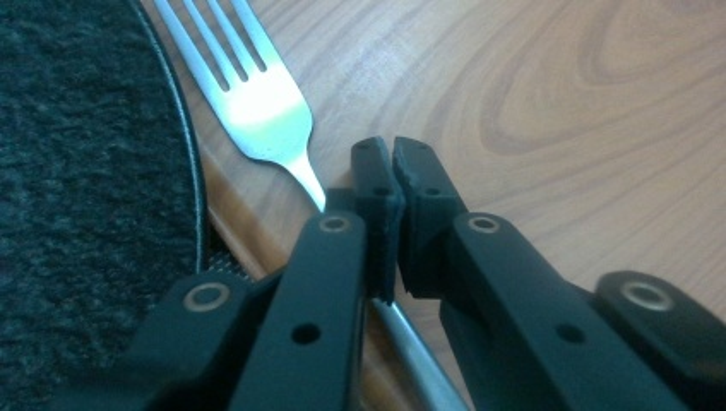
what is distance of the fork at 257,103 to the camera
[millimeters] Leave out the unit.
105
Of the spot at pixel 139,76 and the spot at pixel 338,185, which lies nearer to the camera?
spot at pixel 139,76
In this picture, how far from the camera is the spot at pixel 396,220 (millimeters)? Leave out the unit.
82
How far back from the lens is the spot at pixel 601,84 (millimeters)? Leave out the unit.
130
